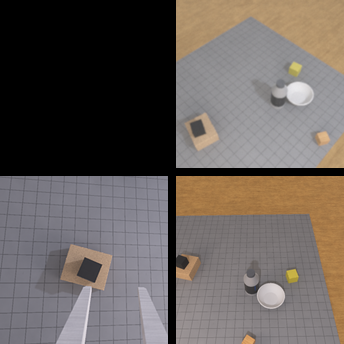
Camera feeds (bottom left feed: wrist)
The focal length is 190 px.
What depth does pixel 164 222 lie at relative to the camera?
459mm

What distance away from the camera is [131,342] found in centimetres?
42.4

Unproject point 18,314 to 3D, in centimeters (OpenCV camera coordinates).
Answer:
(-13.5, 11.2, 42.7)

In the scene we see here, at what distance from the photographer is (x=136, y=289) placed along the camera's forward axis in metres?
0.438

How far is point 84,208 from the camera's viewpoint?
0.458 metres

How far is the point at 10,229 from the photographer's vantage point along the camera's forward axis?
0.447 metres

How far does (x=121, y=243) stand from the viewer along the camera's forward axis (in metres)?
0.450

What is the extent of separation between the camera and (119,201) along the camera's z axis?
1.518ft

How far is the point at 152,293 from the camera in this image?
0.438 meters

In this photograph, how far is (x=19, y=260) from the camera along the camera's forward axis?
1.442 ft
